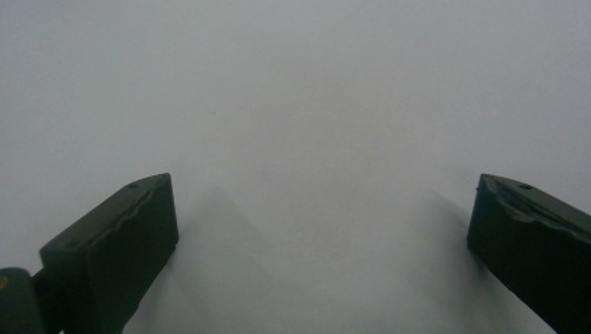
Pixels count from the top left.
Measured in 3D, the distance from the spot at pixel (434,287) to the spot at pixel (413,134) is 5.4 cm.
Looking through the camera, the spot at pixel (191,29) is about 14.0 cm away.
From the spot at pixel (191,29) to the spot at pixel (410,29) it is 10.1 cm.
Along the camera's viewing axis, the spot at pixel (413,134) is 11.3 cm out.
The nearer to the camera, of the spot at pixel (410,29) and the spot at pixel (77,173), is the spot at pixel (77,173).
From the lens, the spot at pixel (530,95) is about 12.1 cm away.
The scene depth at the spot at pixel (434,287) is 9.0 cm.
From the lens, the spot at pixel (528,153) is about 10.9 cm away.
